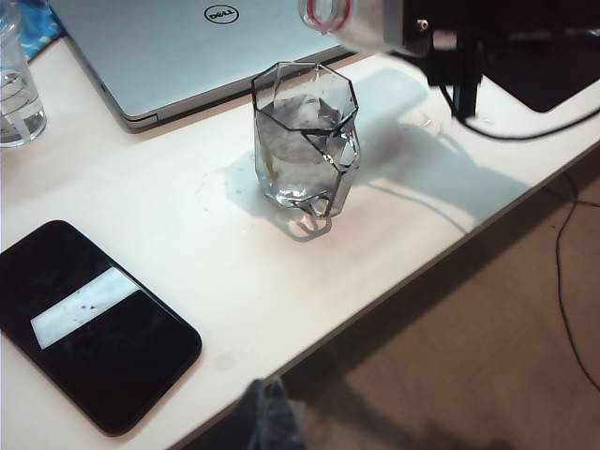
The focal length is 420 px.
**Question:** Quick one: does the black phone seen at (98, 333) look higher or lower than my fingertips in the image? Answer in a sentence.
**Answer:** The black phone seen at (98, 333) is higher in the image.

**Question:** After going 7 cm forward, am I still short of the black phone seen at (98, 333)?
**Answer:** yes

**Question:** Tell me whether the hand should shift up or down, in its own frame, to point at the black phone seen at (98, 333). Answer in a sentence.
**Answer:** For pointing at the black phone seen at (98, 333), the required vertical shift in the gripper's frame is down.

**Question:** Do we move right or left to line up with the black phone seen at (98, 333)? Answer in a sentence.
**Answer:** The black phone seen at (98, 333) lies to the gripper's left.

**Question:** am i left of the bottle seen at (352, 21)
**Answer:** yes

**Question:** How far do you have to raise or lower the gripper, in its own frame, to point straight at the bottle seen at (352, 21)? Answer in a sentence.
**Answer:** The up/down move of the end effector in its own frame that lines it up with the bottle seen at (352, 21) is 6.1 cm up.

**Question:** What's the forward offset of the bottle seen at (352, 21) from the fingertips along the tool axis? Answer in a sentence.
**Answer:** The forward offset of the bottle seen at (352, 21) from the gripper's fingertips along the tool axis is 25.4 cm.

